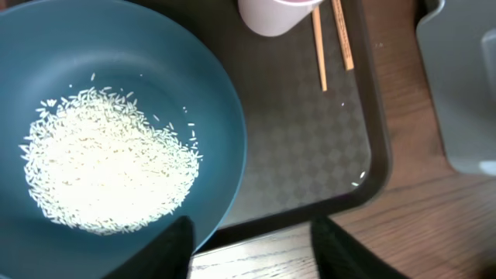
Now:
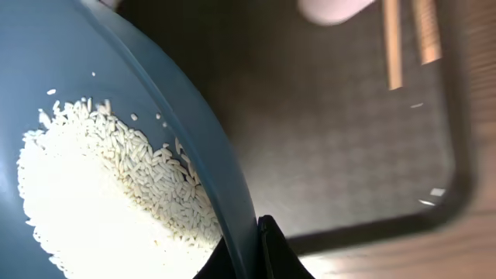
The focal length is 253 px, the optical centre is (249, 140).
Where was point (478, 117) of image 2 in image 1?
[389, 113]
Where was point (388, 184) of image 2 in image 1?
[324, 171]
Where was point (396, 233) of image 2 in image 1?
[332, 211]
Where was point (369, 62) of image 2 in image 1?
[304, 68]
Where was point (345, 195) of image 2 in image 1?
[289, 182]
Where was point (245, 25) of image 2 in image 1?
[197, 34]
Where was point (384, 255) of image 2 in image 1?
hidden
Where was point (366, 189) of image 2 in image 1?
[306, 176]
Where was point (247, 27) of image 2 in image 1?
[199, 36]
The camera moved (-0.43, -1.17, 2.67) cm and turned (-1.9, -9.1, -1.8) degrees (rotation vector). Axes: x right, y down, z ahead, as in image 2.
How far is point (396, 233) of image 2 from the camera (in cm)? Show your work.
In image 1: (332, 211)
Lens distortion: small
With the camera's turn undone = (332, 211) rotated by (1.9, 9.1, 1.8) degrees = (376, 210)
Parallax in y = 210 - 233 = -23 px
Pixels from centre = 210 - 140 = 70 px
Depth = (focal length * move down - pixels from centre * move ahead) / parallax = (253 * (-1.17) - 70 * 2.67) / (-23) = (-296.01 - 186.9) / (-23) = -482.91 / (-23) = 21.0 cm
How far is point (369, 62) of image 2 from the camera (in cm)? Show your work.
In image 1: (304, 68)
Lens distortion: small
With the camera's turn undone = (304, 68) rotated by (1.9, 9.1, 1.8) degrees = (351, 57)
Parallax in x = 351 - 369 = -18 px
Pixels from centre = 351 - 249 = 102 px
Depth = (focal length * move right - pixels from centre * move ahead) / parallax = (253 * (-0.43) - 102 * 2.67) / (-18) = (-108.79 - 272.34) / (-18) = -381.13 / (-18) = 21.2 cm
